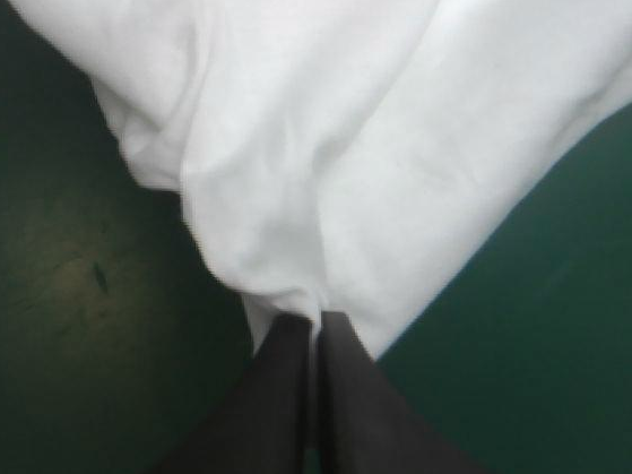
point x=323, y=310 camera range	125 millimetres
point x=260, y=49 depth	127 millimetres
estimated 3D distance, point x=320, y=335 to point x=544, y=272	102 millimetres
